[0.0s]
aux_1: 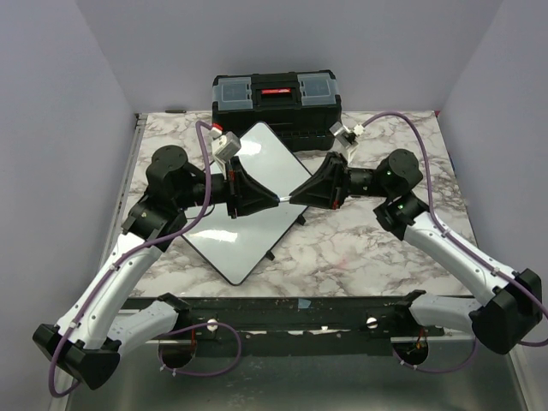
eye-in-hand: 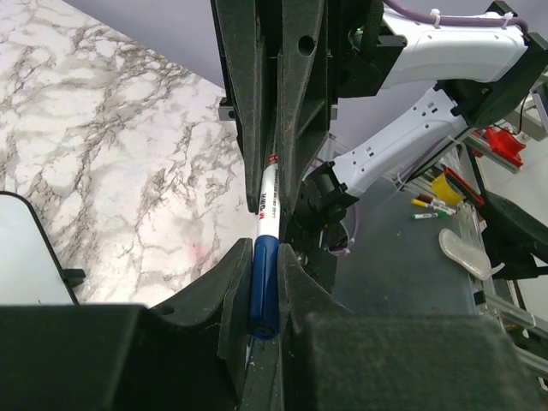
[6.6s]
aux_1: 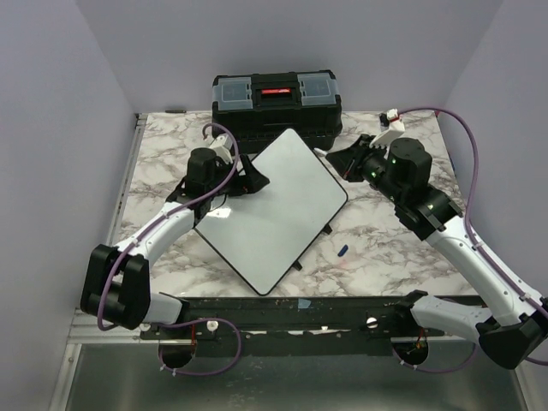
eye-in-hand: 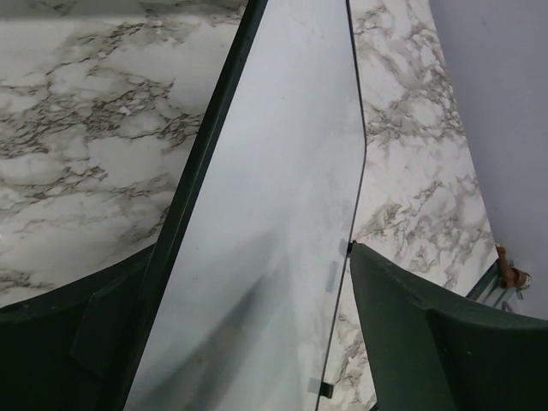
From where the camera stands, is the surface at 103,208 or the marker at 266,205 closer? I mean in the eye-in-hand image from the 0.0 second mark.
The marker at 266,205.

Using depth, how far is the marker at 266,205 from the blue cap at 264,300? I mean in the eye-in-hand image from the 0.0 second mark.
Approximately 47mm.

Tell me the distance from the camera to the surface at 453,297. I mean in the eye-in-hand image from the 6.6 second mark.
Approximately 88mm.

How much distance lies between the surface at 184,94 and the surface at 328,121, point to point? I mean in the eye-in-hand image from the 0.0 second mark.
Approximately 589mm.

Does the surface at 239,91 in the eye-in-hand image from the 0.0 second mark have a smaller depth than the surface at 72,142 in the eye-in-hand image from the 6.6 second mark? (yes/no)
Yes.

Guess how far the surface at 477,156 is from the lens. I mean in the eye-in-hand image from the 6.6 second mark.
Approximately 696mm.

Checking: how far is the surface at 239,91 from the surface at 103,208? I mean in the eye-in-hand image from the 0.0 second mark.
Approximately 421mm.

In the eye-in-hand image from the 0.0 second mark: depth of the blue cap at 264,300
Approximately 124mm.

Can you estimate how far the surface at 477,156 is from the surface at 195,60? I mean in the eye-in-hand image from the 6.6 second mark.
Approximately 625mm.

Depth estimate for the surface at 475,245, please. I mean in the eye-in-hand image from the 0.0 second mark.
Approximately 897mm.

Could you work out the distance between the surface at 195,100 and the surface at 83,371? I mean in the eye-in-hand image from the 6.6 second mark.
Approximately 279mm.

